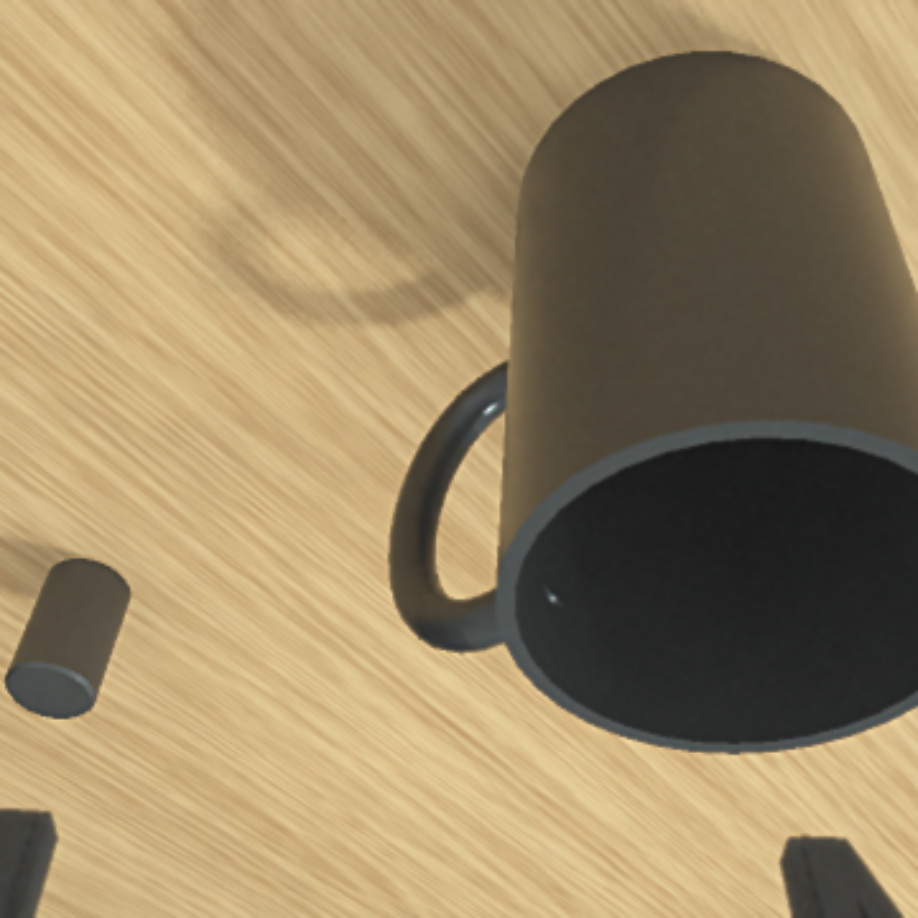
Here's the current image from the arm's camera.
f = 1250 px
> does the gripper's pointing line pass within 1.6 in of the spot at pixel x=414, y=376
Write 1 for yes and 0 for no.
0
> does the gripper's pointing line pass within 0.7 in of the mug near x=689, y=330
Write 1 for yes and 0 for no.
0
> does the gripper's pointing line pass within 2 in of the spot at pixel x=6, y=47
Write 1 for yes and 0 for no.
0
> Which way should the end effector shift to line up with the cylinder near x=70, y=638, left or right?
For the cylinder near x=70, y=638, it's left.
> gripper pushed 10 in where it points... still short of the cylinder near x=70, y=638? Write 1 for yes and 0 for no.
0
> What's the along-axis gap between the gripper tips and the mug near x=689, y=330?
Looks like 3.3 in.
